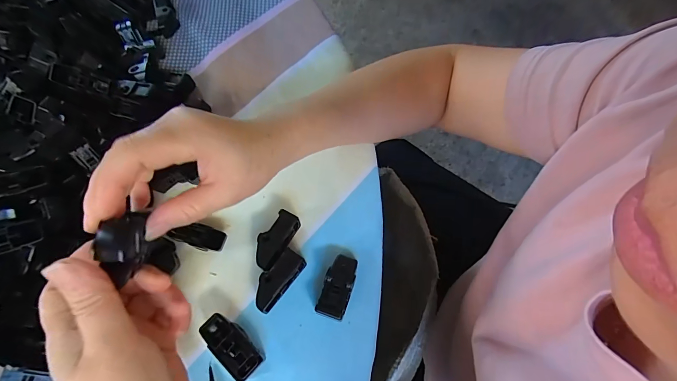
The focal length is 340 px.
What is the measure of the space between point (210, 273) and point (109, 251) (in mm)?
99

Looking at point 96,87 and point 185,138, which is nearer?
point 185,138

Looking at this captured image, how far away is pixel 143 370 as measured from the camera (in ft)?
0.54

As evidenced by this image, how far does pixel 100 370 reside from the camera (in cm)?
15.7

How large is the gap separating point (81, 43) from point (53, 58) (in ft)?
0.09

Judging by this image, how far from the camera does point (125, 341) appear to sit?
166 mm

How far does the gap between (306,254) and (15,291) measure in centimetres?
20.3

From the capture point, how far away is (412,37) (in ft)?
5.16

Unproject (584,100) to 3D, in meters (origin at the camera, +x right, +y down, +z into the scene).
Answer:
(0.165, -0.060, 0.225)

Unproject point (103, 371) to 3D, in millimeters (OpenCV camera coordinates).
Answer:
(-110, 85, 157)

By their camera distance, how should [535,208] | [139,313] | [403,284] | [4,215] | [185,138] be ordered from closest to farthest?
[185,138] < [139,313] < [4,215] < [535,208] < [403,284]

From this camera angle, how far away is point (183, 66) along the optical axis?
37.4cm

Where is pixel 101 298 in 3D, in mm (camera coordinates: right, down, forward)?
(-118, 54, 167)

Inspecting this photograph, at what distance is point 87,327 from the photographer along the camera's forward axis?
0.532 ft

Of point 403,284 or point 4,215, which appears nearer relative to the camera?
point 4,215

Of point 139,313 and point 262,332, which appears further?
point 262,332

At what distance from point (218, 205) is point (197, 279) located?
0.300ft

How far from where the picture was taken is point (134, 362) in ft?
0.54

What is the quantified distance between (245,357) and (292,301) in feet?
0.17

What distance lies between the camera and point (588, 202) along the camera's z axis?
219 mm

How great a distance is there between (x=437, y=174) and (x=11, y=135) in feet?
1.80

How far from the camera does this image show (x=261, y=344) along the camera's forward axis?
25.3cm

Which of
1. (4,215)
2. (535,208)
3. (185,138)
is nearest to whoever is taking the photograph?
(185,138)
